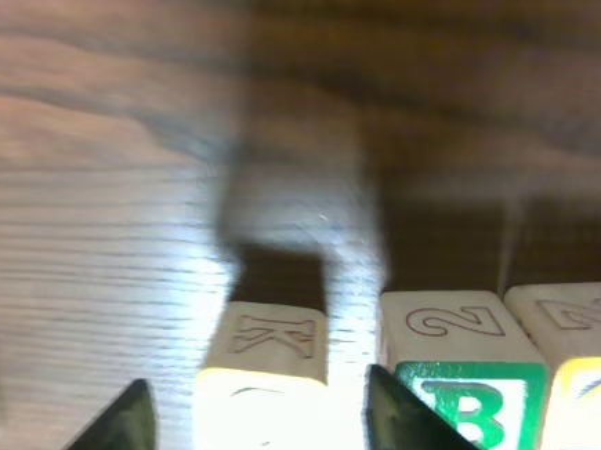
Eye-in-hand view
Looking at this image, is the yellow-faced cube seen at [259, 387] placed to the right or the left of the green cube seen at [487, 395]? left
State whether the gripper appears to the left or right of the green-faced cube seen at [462, 354] in the photo. left
